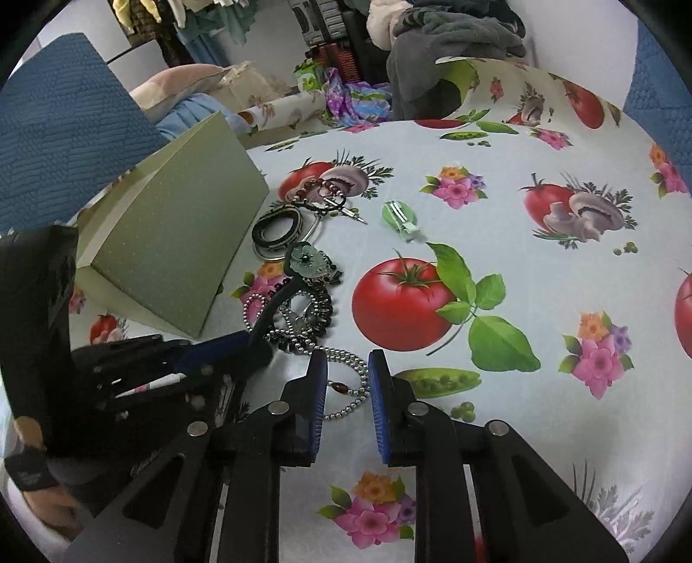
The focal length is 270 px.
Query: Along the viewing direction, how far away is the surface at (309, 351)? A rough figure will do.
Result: 165 millimeters
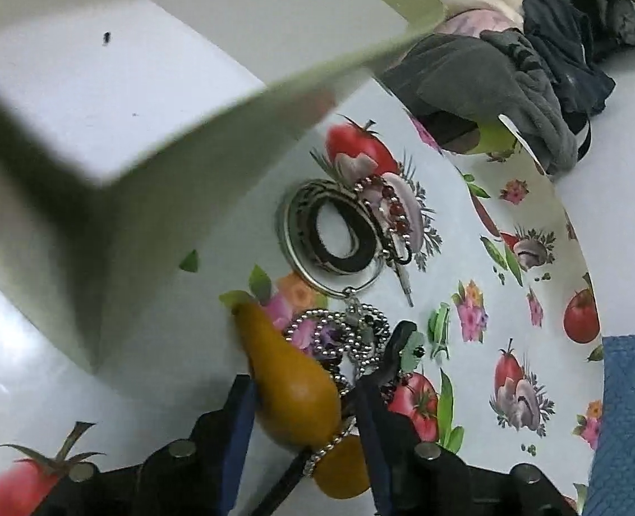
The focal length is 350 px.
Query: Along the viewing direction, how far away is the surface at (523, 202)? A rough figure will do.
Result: 493 millimeters
